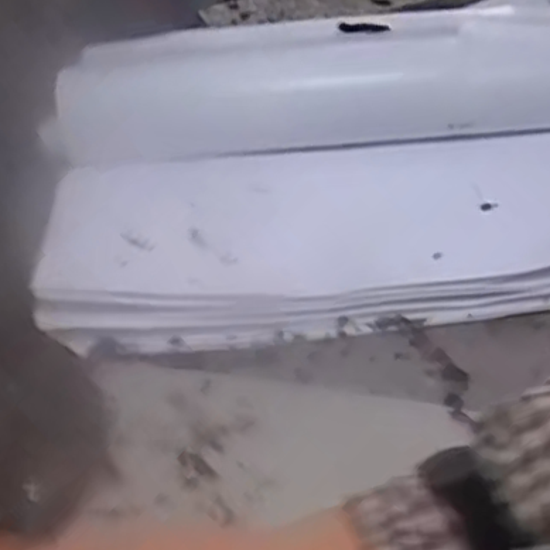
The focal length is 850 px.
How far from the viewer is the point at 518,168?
2.243 ft

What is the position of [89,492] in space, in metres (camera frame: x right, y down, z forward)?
(-0.111, 0.131, 0.523)

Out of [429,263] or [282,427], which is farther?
[429,263]

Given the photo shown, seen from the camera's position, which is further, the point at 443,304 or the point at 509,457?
the point at 443,304

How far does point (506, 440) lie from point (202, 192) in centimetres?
38.6

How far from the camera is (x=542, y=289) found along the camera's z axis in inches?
24.19

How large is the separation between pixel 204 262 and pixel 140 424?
135mm

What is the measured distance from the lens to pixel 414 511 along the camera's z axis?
33.5 centimetres

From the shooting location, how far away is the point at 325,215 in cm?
64.4

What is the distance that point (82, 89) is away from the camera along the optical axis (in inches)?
29.00

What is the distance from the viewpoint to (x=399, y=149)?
27.71 inches

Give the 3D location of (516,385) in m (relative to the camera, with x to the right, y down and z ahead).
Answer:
(0.164, 0.075, 0.568)

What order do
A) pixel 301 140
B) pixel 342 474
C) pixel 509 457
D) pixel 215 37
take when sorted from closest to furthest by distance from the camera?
pixel 509 457 → pixel 342 474 → pixel 301 140 → pixel 215 37

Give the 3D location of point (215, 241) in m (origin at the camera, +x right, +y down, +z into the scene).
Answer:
(-0.044, -0.026, 0.641)

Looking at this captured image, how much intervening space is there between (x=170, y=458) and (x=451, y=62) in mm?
421

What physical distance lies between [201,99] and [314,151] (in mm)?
108

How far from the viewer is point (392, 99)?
0.721 meters

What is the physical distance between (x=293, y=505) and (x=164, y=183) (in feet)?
0.949

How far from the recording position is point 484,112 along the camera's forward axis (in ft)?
2.397

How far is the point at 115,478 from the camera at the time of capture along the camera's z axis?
531mm

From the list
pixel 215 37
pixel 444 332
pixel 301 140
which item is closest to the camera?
pixel 444 332

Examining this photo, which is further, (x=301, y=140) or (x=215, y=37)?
(x=215, y=37)

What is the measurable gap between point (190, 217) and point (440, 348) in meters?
0.215
